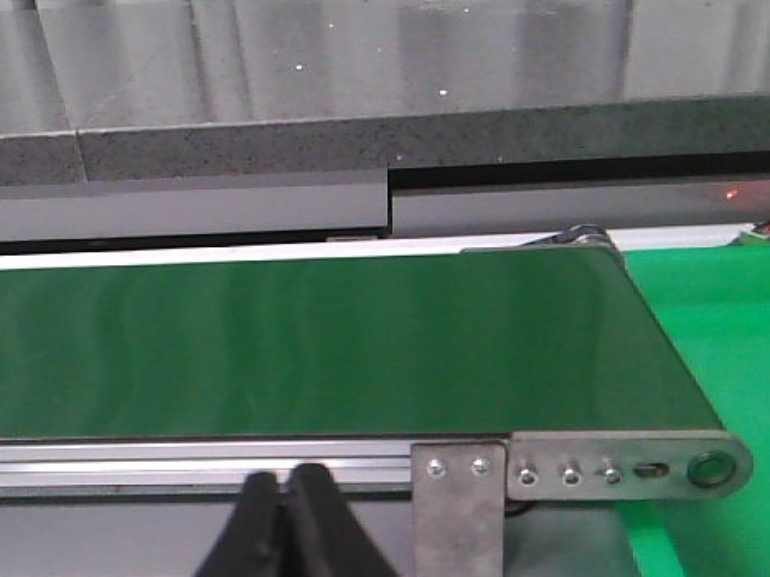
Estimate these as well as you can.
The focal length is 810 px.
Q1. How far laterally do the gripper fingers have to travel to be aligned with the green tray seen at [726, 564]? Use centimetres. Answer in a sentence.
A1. To be in line with the green tray seen at [726, 564], the fingertips should slide 17.0 cm right.

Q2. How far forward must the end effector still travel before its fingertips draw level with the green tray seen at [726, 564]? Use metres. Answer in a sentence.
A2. The green tray seen at [726, 564] lies ahead of the gripper tips, along the gripper axis, by 0.168 m.

